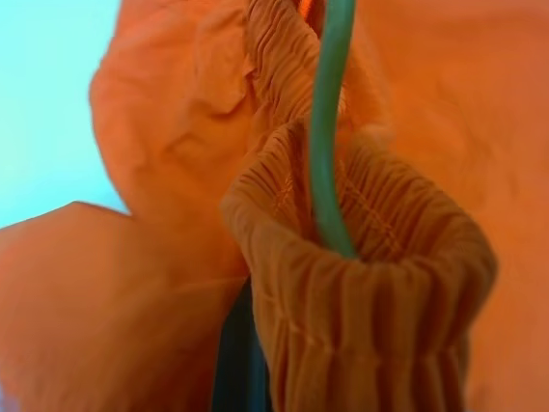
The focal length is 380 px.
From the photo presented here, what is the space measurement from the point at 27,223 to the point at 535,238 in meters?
0.191

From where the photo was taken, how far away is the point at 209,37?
0.497 feet

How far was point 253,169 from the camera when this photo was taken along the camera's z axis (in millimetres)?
78

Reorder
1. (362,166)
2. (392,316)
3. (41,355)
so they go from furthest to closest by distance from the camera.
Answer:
(41,355) > (362,166) > (392,316)

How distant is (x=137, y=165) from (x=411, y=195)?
0.107 m

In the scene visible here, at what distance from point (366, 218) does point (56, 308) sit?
0.109 m

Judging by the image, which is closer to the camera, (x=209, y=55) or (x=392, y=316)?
(x=392, y=316)

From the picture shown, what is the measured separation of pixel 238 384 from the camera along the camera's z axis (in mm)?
64

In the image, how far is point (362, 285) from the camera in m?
0.061

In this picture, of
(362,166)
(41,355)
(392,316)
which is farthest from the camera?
(41,355)

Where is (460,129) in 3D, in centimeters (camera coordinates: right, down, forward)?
(7.0, -2.9, 14.3)

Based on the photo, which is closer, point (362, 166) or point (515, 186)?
point (362, 166)

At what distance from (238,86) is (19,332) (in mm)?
113

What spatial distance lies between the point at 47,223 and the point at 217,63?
9.0cm

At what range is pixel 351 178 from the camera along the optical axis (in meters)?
0.083

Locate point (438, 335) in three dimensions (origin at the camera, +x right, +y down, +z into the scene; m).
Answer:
(0.027, 0.021, 0.062)

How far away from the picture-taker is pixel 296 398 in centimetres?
6.2

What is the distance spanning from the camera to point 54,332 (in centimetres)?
12.3

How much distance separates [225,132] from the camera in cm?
14.2

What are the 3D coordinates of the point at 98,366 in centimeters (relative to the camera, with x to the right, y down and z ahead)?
(-5.3, 4.9, 11.4)

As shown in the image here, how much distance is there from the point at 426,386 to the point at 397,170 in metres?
0.040

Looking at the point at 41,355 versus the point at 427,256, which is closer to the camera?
the point at 427,256

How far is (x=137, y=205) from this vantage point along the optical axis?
0.141 m
